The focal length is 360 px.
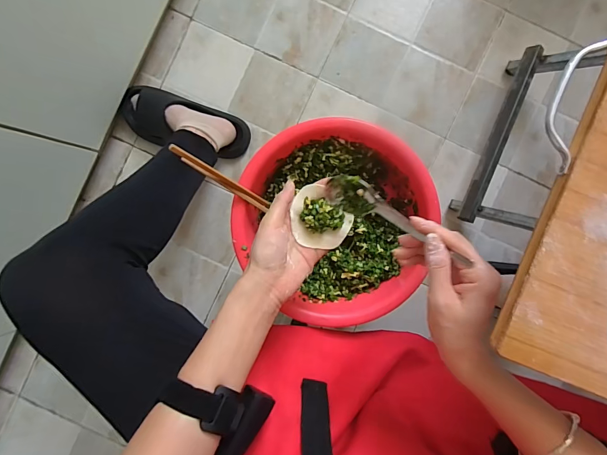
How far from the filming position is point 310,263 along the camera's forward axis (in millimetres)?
409

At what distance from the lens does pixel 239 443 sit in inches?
14.22

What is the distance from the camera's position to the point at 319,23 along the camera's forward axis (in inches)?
30.97

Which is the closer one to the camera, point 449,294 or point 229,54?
point 449,294

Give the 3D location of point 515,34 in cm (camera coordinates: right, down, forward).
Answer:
(47.7, -43.2, 75.8)

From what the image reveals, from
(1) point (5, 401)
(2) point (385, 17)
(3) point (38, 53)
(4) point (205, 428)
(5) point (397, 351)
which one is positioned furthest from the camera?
(1) point (5, 401)

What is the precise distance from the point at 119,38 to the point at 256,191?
1.642ft

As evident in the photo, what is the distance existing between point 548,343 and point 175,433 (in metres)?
0.291

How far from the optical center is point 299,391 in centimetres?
43.9

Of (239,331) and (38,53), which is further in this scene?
(38,53)

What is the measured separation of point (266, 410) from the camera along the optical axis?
0.377m

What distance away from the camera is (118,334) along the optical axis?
0.489 meters

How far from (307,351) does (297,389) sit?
55mm

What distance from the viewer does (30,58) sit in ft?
1.930

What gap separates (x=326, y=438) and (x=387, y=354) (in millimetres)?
142

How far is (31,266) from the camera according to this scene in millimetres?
451

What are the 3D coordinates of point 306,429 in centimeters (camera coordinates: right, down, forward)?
(0.5, 22.6, 40.9)

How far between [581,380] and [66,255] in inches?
21.03

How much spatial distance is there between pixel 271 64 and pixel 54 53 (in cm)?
39.2

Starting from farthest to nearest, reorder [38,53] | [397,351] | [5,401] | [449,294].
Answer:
1. [5,401]
2. [38,53]
3. [397,351]
4. [449,294]

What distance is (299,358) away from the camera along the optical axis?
47.2 cm

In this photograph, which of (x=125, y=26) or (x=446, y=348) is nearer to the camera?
(x=446, y=348)

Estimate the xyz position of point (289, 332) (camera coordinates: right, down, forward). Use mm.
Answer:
(-18, 145, 502)
